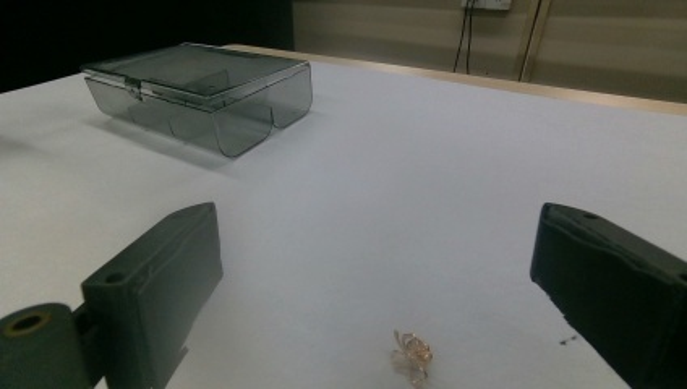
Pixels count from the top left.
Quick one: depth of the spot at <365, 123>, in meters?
Around 0.328 m.
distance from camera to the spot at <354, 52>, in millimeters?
Maybe 1658 mm.
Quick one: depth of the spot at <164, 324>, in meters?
Somewhere near 0.066 m.
